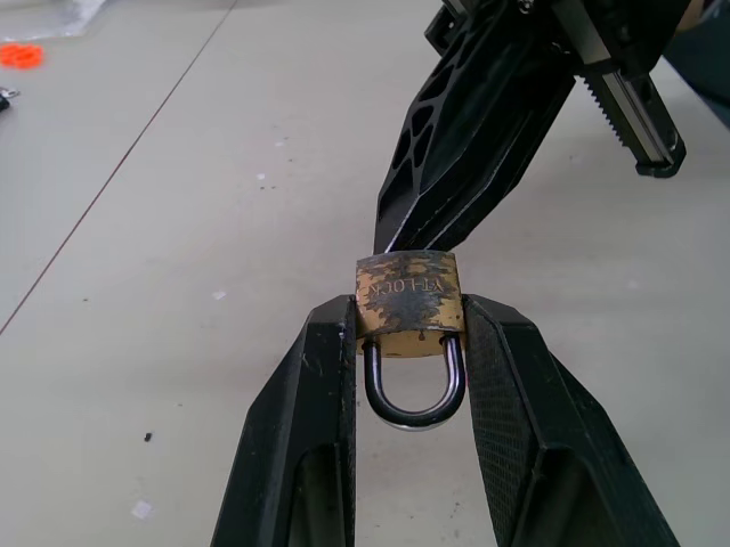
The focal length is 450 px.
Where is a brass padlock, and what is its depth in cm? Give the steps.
Location: (408, 293)
Endpoints: (408, 251), (414, 428)
Size in pixels = √((414 - 408)² + (428 - 251)²) = 177 px
True size ≈ 3.7 cm
Distance from the camera = focal length × true size / size in pixels = 450 × 3.7 / 177 = 9.4 cm
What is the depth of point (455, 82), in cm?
10.8
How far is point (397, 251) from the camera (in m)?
0.100
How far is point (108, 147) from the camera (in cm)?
30.3
